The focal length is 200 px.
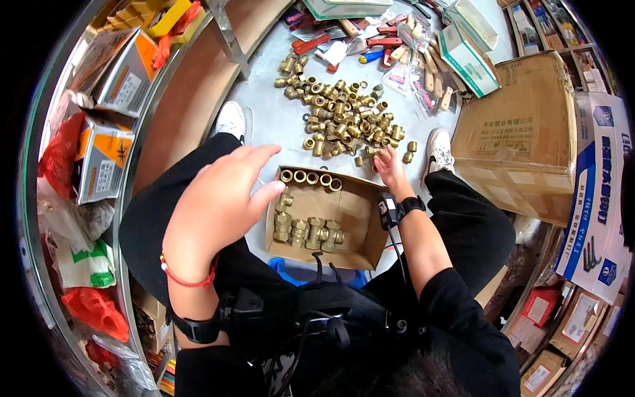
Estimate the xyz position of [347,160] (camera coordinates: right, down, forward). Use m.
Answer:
(0.063, -0.119, 0.587)

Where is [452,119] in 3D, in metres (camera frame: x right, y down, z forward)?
(0.478, -0.307, 0.615)

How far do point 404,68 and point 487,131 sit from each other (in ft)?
1.124

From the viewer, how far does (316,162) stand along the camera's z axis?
0.576 m

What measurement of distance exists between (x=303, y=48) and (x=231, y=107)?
0.277 m

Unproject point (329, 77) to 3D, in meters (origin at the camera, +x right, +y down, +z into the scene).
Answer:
(0.011, -0.376, 0.539)

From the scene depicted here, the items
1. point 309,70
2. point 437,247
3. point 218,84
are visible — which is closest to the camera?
point 437,247

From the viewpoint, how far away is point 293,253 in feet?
1.771

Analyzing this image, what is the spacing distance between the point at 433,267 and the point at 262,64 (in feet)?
2.194

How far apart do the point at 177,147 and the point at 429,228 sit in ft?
1.923

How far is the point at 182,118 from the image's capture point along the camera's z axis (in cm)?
39.6

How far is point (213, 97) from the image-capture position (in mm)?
399

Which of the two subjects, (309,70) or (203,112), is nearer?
(203,112)

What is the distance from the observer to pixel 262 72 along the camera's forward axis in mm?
503

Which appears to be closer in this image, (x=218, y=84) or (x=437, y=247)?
(x=437, y=247)

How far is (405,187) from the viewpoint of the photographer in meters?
0.422

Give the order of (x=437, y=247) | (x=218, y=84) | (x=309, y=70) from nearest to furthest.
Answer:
(x=437, y=247)
(x=218, y=84)
(x=309, y=70)

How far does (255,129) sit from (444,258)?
55.5cm

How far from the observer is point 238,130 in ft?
1.554

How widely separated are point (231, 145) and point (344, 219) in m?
0.386

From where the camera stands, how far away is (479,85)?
450 mm

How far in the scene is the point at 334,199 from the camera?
0.589m

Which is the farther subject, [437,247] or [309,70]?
[309,70]
